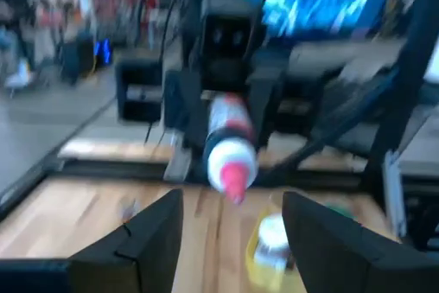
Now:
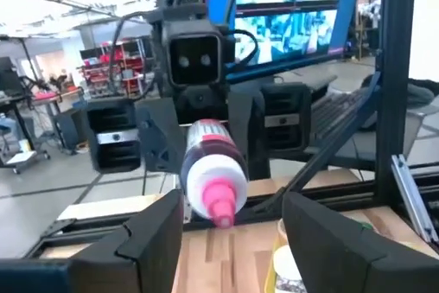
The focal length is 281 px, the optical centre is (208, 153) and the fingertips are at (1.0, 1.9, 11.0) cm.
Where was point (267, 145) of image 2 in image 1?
[276, 124]
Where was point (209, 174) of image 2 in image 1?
[229, 156]
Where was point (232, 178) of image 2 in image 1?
[247, 162]
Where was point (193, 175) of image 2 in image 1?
[215, 155]
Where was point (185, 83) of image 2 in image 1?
[213, 57]
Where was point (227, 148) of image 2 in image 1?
[248, 135]
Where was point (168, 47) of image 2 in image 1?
[205, 23]
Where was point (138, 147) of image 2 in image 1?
[160, 108]
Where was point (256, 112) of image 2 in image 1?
[274, 98]
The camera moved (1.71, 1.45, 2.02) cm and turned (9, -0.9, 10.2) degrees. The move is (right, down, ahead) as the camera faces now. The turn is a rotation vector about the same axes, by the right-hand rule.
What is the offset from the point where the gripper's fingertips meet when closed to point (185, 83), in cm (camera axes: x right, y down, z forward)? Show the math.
Same point in image 1: (213, 57)
Lens distortion: small
Corrected for the turn = (213, 57) rotated by (-9, 0.9, -10.2) degrees = (205, 104)
Disparity in y = 104 - 83 = 21 px
Pixels from centre = 104 - 153 = -49 px
Depth = (focal length · move down - pixels from centre · move ahead) / disparity = (281 · 1.45 - (-49) · 2.02) / 21 = (407.45 - (-98.98)) / 21 = 506.43 / 21 = 24.1 cm
Right of the camera = (x - centre x) · depth / focal length = (185 - 208) · 24.1 / 281 = -2.0 cm
Down from the camera = (y - centre y) · depth / focal length = (83 - 153) · 24.1 / 281 = -6.0 cm
Offset = (right, down, depth) - fingertips = (-2.0, -6.0, 24.1) - (1.0, 1.9, 11.0) = (-3.0, -7.9, 13.1) cm
Would the fingertips close on that exact spot? no
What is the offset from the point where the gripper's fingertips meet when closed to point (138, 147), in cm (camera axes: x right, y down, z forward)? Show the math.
Same point in image 1: (160, 108)
Lens distortion: small
Corrected for the turn = (160, 108) rotated by (-9, 0.9, -10.2) degrees = (162, 161)
Disparity in x = 162 - 138 = 24 px
Pixels from centre = 162 - 208 = -46 px
Depth = (focal length · move right - pixels from centre · move ahead) / disparity = (281 · 1.71 - (-46) · 2.02) / 24 = (480.51 - (-92.92)) / 24 = 573.43 / 24 = 23.9 cm
Right of the camera = (x - centre x) · depth / focal length = (138 - 208) · 23.9 / 281 = -6.0 cm
Down from the camera = (y - centre y) · depth / focal length = (147 - 153) · 23.9 / 281 = -0.5 cm
Offset = (right, down, depth) - fingertips = (-6.0, -0.5, 23.9) - (1.0, 1.9, 11.0) = (-7.0, -2.4, 12.9) cm
Would the fingertips close on that exact spot? no
